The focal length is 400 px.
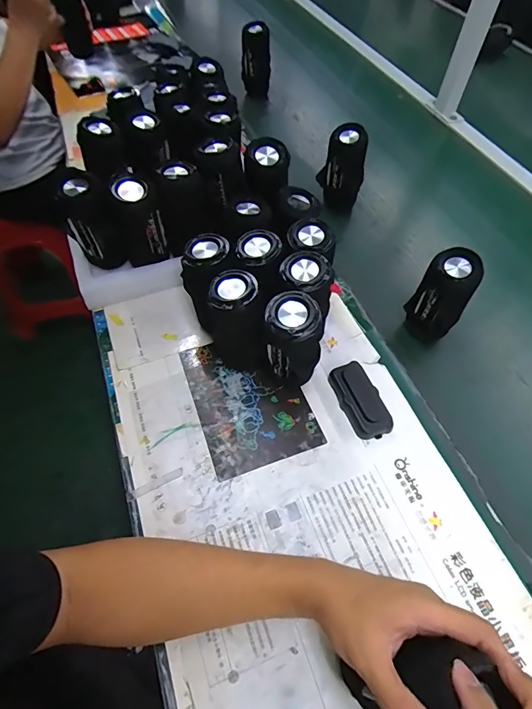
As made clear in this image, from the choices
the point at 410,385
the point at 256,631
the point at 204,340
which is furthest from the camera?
the point at 204,340

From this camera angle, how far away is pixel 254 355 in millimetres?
543

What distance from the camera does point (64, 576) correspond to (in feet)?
1.19

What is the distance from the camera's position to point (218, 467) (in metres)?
0.49

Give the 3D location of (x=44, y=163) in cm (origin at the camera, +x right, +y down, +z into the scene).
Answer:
(-64.3, -55.5, 114.8)

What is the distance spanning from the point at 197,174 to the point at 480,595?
2.065 feet

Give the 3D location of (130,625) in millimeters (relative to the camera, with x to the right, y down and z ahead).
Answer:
(-124, 249, 364)

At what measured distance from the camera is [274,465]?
495 millimetres

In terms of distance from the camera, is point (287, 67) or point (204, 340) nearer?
point (204, 340)

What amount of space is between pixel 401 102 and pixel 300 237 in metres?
0.90

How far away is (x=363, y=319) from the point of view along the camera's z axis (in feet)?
2.02

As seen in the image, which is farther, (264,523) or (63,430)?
(63,430)

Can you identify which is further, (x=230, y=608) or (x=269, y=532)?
(x=269, y=532)

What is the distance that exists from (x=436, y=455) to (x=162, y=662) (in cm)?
38.0

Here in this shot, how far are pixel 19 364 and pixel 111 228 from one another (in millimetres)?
818

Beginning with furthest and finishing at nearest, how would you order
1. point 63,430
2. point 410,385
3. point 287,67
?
1. point 63,430
2. point 287,67
3. point 410,385

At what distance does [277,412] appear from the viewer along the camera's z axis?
1.760 ft

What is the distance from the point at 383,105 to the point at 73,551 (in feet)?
4.24

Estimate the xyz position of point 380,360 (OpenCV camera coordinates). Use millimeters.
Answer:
(164, 9, 569)

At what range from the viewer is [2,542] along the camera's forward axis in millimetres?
1285

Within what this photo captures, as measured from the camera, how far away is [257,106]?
109.7 centimetres

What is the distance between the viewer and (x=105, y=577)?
0.37 meters

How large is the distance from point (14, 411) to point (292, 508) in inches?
43.77
